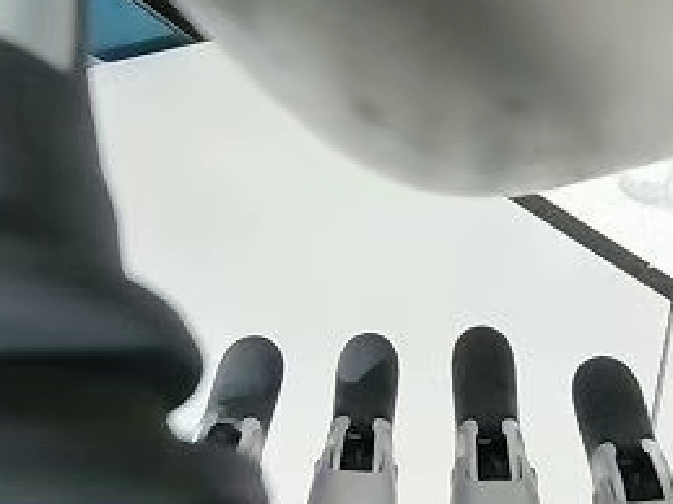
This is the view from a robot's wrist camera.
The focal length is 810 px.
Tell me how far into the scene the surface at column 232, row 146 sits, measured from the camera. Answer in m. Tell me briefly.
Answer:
Measured from the camera, the surface at column 232, row 146 is 0.481 m away.
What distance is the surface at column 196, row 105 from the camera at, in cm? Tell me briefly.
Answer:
In this image, the depth of the surface at column 196, row 105 is roughly 50.2 cm.
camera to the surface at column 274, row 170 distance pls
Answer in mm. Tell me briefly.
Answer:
Looking through the camera, the surface at column 274, row 170 is about 478 mm away.
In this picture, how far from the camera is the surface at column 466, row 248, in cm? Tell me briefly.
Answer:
The surface at column 466, row 248 lies at roughly 49.8 cm from the camera.
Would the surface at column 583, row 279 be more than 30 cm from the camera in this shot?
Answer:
yes
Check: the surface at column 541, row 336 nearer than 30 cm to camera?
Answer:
no
